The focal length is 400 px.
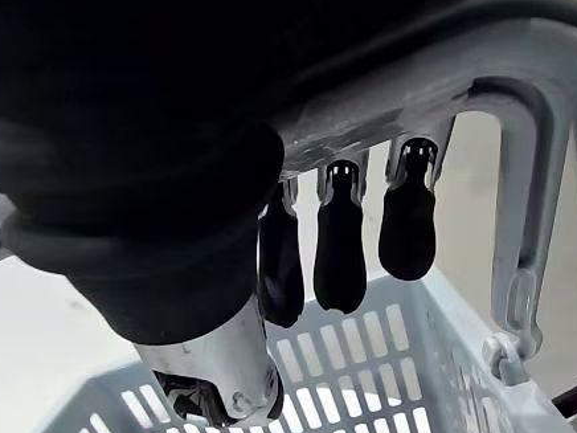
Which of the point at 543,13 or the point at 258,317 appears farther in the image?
the point at 258,317

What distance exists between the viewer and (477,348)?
0.643 feet

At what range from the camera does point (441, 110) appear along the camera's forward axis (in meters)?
0.078

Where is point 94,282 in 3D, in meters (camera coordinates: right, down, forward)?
(-0.032, 0.011, 0.064)

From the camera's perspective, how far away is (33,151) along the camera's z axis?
5.2cm

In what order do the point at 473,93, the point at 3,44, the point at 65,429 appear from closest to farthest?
the point at 3,44 < the point at 473,93 < the point at 65,429

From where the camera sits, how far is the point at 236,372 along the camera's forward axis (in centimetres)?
9.6

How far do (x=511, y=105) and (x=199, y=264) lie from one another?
74 mm

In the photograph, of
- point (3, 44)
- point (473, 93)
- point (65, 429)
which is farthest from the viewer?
point (65, 429)

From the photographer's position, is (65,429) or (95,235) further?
(65,429)

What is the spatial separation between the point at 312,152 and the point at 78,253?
44 millimetres

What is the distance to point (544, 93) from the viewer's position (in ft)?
0.230

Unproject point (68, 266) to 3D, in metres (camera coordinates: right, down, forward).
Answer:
(-0.034, 0.008, 0.061)

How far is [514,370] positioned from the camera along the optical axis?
0.532 ft

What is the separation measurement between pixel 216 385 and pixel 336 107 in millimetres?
69

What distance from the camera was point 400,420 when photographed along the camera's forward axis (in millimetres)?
307

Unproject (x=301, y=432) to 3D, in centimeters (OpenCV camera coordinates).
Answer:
(1.0, 17.9, 31.4)

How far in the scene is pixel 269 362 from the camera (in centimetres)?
11.0

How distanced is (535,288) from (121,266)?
0.454 feet

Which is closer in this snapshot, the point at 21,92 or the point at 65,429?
the point at 21,92

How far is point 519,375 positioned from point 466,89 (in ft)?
0.467

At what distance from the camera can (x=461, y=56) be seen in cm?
6.2

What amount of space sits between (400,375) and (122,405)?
224 millimetres
